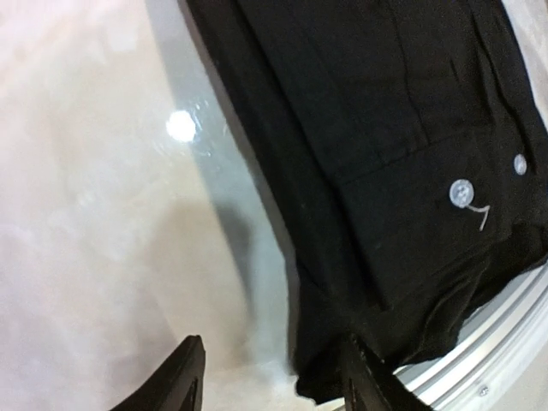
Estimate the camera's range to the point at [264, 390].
The point at [264, 390] sits about 4.5 in away.
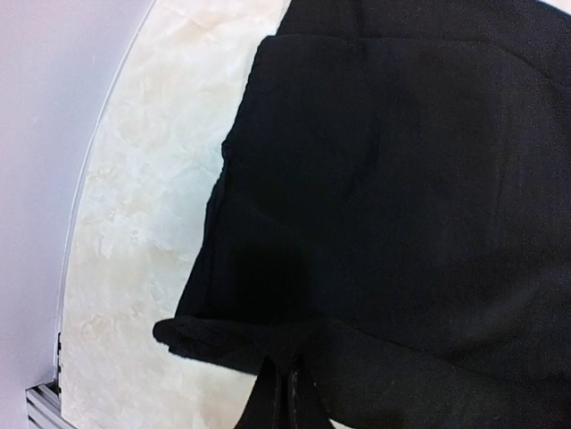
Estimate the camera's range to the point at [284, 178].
The point at [284, 178] sits about 8.0 in away.
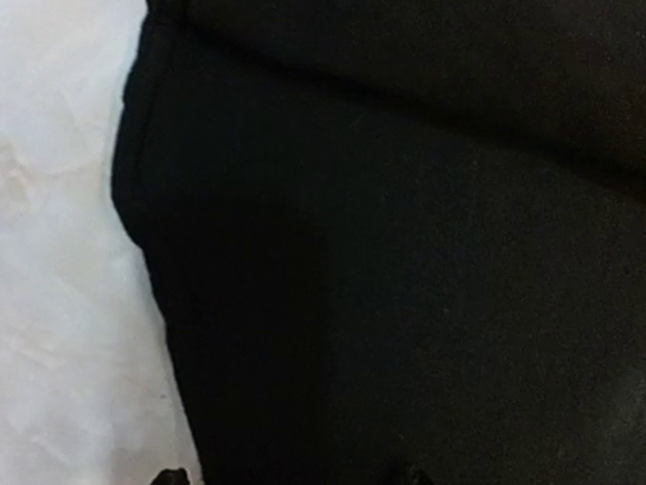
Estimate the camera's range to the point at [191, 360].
The point at [191, 360] sits about 3.9 in away.
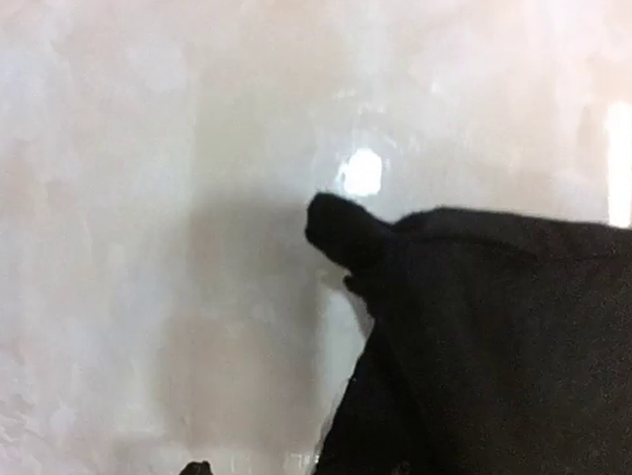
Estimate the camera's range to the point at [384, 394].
The point at [384, 394] sits about 4.6 in away.
